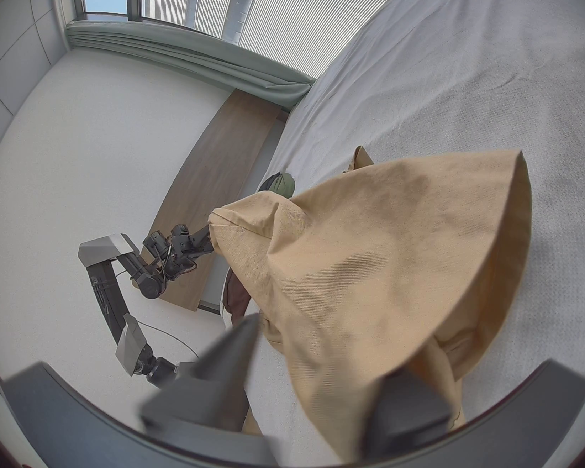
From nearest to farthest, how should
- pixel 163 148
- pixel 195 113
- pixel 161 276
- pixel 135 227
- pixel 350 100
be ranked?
1. pixel 350 100
2. pixel 161 276
3. pixel 135 227
4. pixel 163 148
5. pixel 195 113

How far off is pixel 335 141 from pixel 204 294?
98.9cm

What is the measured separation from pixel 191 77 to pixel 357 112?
1533 millimetres

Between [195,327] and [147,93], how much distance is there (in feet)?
5.281

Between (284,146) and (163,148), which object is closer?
(284,146)

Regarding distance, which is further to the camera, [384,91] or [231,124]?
[231,124]

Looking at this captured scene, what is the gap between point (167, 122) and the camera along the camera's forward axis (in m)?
0.949

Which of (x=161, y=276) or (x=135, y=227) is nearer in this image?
(x=161, y=276)

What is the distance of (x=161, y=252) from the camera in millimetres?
412

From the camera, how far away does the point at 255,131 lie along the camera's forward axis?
1142 mm

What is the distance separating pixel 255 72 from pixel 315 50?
41.6cm

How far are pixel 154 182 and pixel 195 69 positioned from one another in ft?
2.805

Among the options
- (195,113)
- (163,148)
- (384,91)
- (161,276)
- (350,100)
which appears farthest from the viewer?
(195,113)

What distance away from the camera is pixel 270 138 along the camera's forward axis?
1.186m

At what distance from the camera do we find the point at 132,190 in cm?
84.7

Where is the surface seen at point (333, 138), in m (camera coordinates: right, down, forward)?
(0.090, -0.208, 0.365)

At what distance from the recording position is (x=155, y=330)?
2.686 feet

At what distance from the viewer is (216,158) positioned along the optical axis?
1.023 metres

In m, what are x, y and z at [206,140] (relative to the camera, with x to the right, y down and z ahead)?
(-0.550, -0.582, 1.010)

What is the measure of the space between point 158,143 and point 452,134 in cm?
136.7

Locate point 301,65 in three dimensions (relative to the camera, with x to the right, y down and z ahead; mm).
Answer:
(56, -1094, 914)

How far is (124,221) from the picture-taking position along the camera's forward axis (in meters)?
0.817

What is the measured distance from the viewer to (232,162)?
41.65 inches
